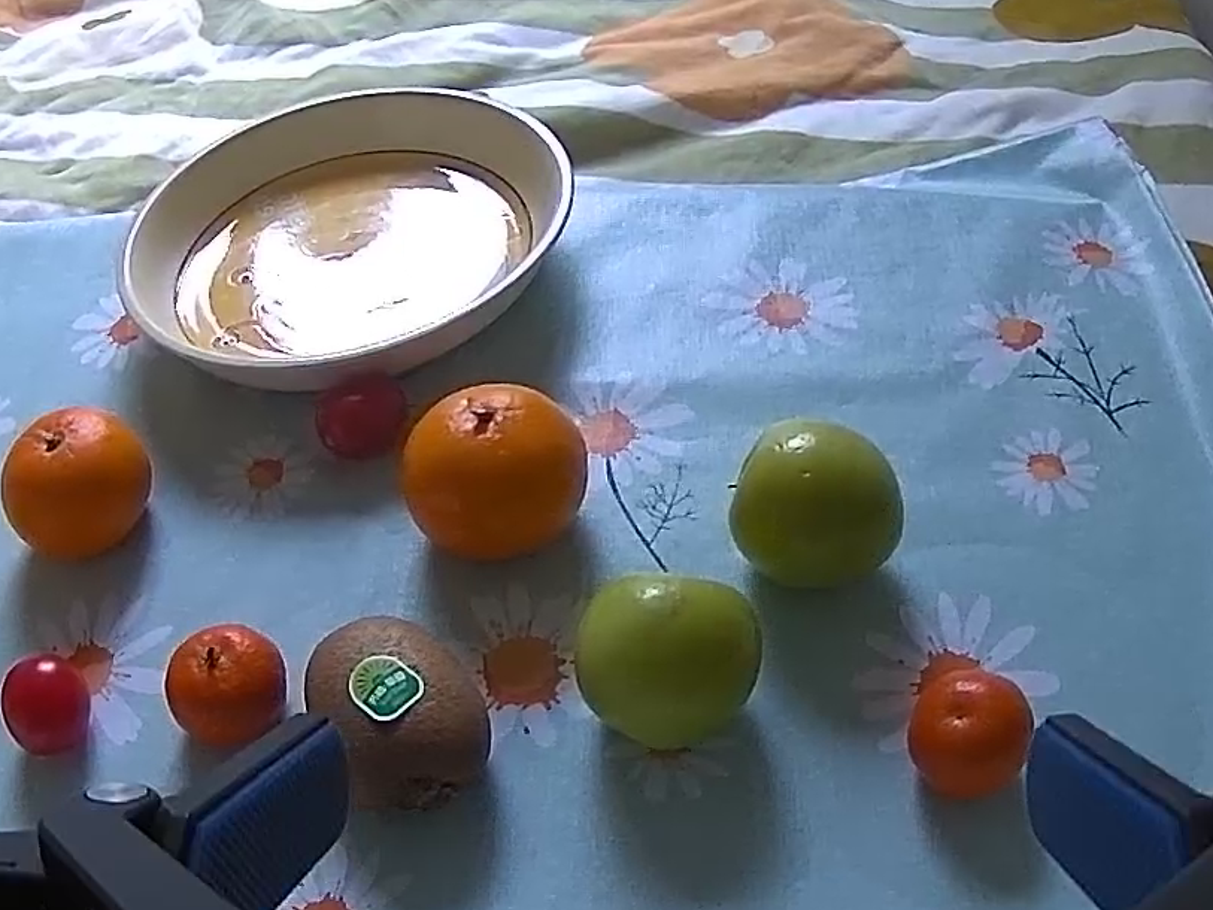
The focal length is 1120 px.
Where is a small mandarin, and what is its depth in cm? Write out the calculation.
Location: (970, 731)
Endpoints: (948, 800), (985, 666)
Span in the image = sqrt((985 - 948)^2 + (800 - 666)^2) = 139 px
Real span ≈ 4.0 cm
Distance from the camera = focal length * real span / span in the image = 1120 * 4.0 / 139 = 32.2 cm
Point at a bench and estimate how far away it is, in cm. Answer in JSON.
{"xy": [963, 263], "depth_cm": 47.9}
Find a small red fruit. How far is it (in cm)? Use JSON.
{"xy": [360, 412], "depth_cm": 39.4}
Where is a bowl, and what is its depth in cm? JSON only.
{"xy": [348, 234], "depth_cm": 48.6}
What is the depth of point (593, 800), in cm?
31.6
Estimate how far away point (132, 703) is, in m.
0.334
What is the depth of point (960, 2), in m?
1.046
